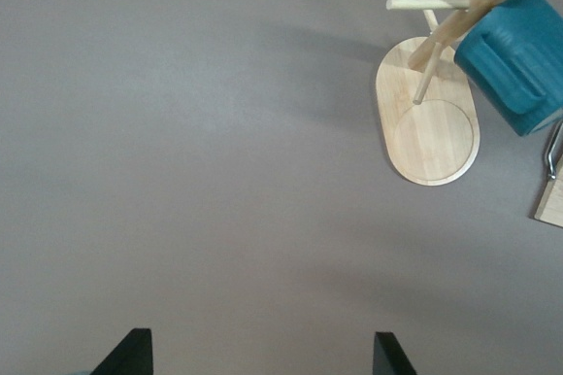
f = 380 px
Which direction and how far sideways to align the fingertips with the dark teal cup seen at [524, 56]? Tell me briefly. Approximately 20 cm to the right.
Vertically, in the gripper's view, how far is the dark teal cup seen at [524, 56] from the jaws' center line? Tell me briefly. Should be 17 cm up.
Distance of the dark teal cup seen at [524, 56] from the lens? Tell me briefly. Somewhere near 29 cm.
